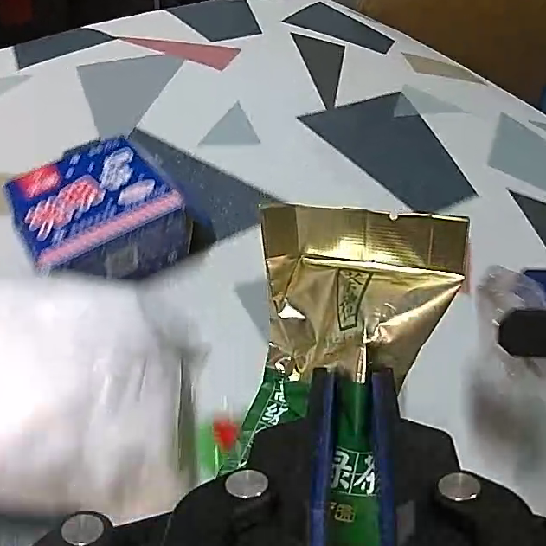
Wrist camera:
Set the gripper width for the gold foil wrapper at pixel 363,284: how wide is it?
Answer:
2.0 inches
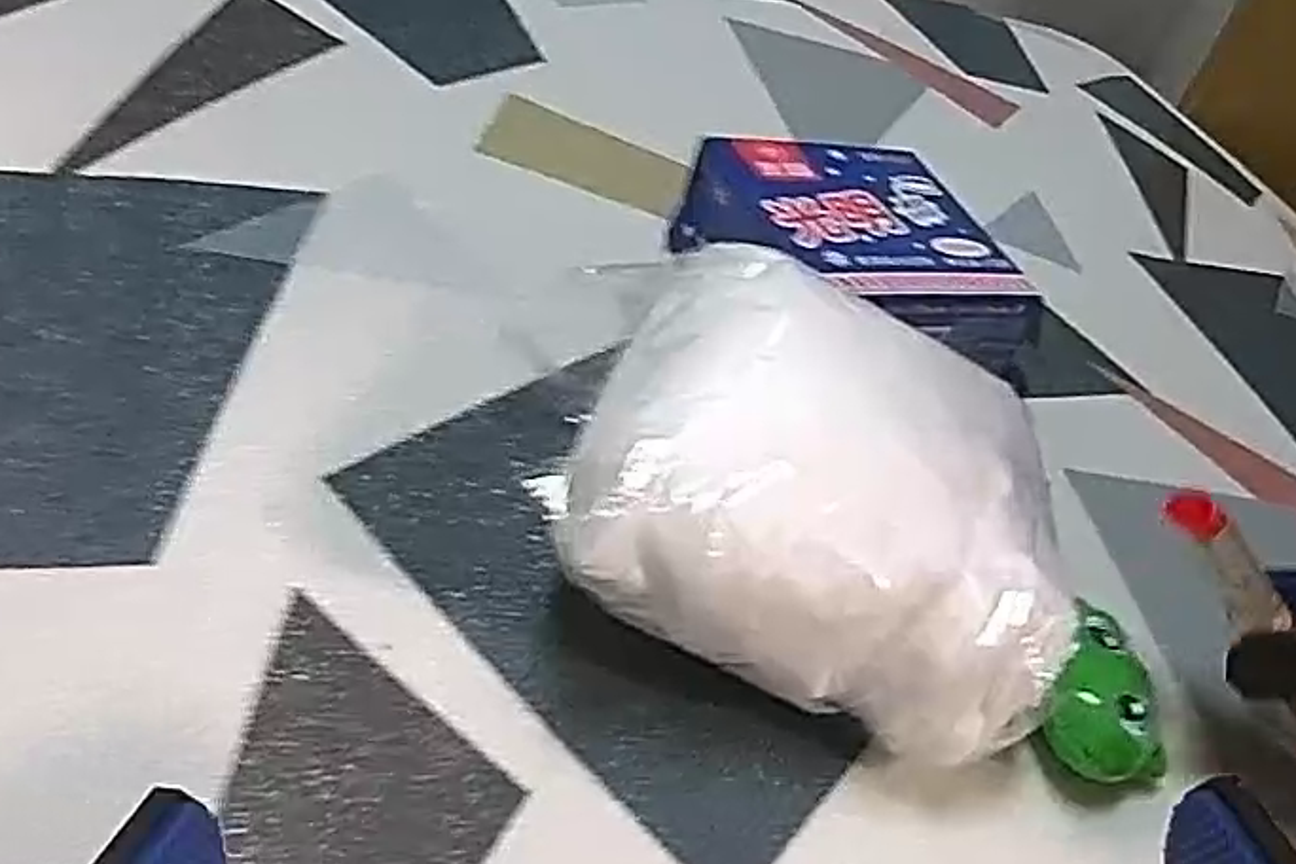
Set the gripper width for the white plastic bag: how wide is it?
Answer:
4.1 inches
